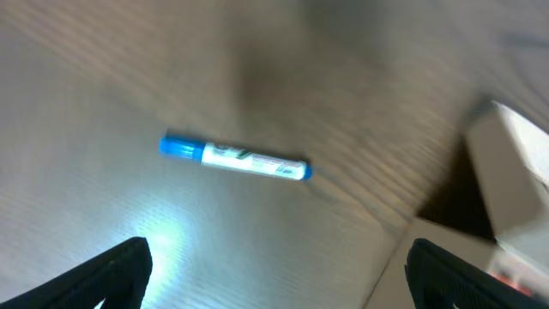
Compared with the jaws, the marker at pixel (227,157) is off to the left.
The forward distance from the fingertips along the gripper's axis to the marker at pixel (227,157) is sixteen centimetres.
